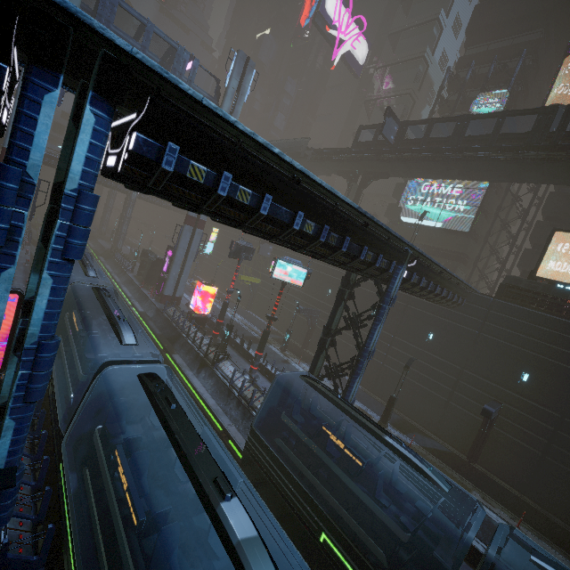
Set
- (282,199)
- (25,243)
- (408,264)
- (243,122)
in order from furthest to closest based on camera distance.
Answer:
(243,122), (25,243), (408,264), (282,199)

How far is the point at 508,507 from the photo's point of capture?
1720 centimetres

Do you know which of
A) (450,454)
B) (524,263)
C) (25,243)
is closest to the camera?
(450,454)

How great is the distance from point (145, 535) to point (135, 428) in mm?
3769

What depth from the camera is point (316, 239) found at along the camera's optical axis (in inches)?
380

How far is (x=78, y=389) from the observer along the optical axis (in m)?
11.4

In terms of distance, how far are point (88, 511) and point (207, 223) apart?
5232 cm

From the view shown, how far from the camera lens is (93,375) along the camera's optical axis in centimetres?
889

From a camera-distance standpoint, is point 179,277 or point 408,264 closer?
point 408,264

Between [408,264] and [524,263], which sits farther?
[524,263]

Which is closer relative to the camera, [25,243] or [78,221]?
[78,221]

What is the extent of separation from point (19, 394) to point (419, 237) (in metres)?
40.1

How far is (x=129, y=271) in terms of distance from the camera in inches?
1542

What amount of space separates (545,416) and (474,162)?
68.7 ft

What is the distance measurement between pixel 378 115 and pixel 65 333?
56.7 m

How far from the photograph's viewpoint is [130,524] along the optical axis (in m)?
7.84

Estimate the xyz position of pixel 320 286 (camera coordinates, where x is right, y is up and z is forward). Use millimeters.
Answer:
(4216, -160, 34156)

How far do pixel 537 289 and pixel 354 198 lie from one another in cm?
2204

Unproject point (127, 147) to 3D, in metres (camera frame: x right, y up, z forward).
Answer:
(-3.24, 2.84, 5.88)

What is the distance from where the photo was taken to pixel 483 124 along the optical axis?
3528cm

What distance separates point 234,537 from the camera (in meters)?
4.71

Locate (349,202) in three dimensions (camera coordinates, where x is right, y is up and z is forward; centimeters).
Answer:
(205, 262, 907)

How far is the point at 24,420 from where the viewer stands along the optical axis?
5750mm
